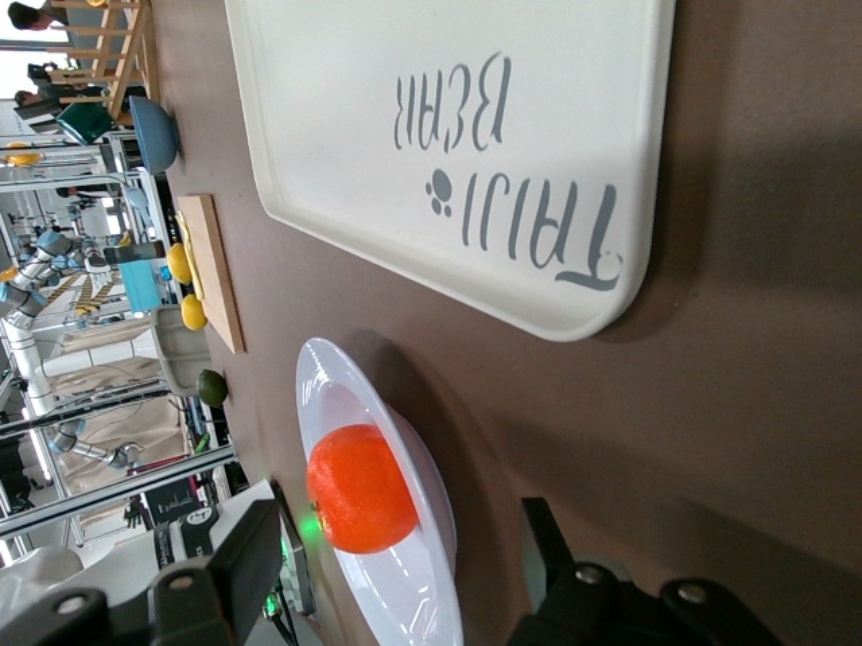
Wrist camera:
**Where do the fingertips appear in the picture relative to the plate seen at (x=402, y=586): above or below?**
The fingertips appear above the plate seen at (x=402, y=586) in the picture.

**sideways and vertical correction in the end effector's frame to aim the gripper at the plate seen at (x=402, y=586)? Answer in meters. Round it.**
In the gripper's own frame, pointing the fingers straight at the plate seen at (x=402, y=586) calls for a shift of 0.01 m to the left and 0.13 m down.

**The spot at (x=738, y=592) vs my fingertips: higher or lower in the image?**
In the image, the spot at (x=738, y=592) appears lower than the fingertips.

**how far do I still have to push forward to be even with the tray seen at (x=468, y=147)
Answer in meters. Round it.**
Looks like 0.04 m.

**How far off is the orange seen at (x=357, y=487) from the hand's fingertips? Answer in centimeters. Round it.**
Something like 13 cm.

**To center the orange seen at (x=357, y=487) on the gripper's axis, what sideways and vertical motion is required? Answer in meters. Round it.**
Shift 0.03 m to the left and 0.04 m down.

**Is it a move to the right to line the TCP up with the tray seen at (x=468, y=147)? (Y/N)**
Y

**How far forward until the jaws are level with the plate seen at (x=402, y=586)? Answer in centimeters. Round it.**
16 cm ahead.

